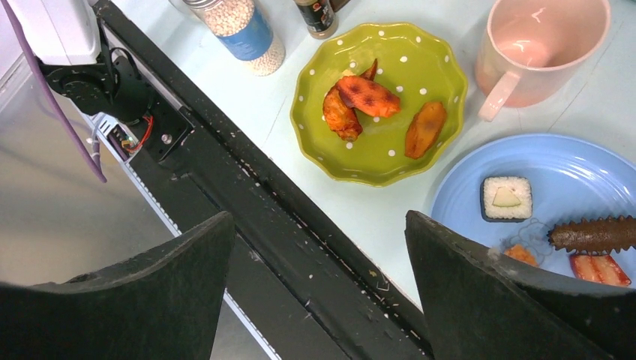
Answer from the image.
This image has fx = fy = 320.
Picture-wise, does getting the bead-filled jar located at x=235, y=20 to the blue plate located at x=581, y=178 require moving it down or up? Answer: down
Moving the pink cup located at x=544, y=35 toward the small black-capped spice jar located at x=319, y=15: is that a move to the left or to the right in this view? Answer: left
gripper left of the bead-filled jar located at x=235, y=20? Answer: no
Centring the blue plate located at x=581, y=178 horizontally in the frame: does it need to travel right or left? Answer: left
